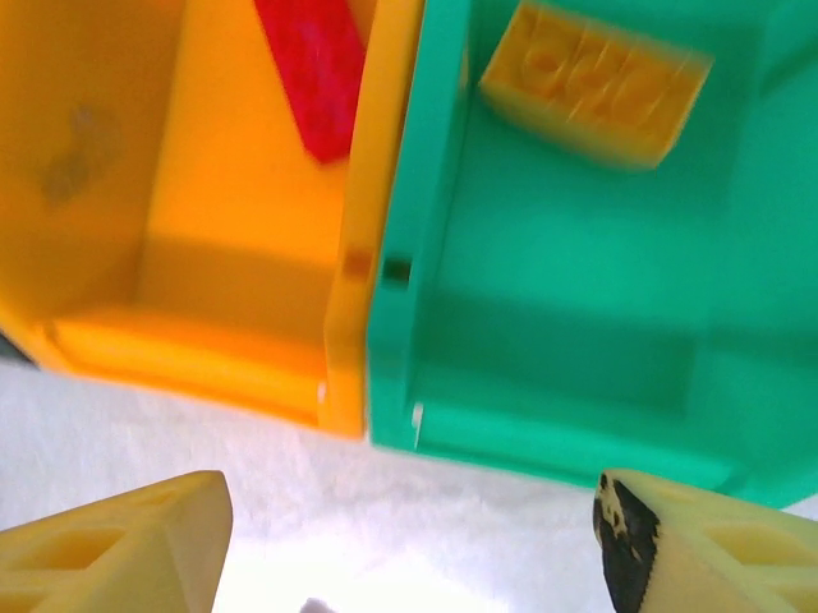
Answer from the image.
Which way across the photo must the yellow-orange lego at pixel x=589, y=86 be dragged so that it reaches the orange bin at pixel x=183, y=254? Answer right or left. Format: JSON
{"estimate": "left"}

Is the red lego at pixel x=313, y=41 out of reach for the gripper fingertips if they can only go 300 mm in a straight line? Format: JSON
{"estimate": false}

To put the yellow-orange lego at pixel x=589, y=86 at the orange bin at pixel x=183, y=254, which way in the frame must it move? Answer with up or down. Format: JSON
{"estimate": "down"}

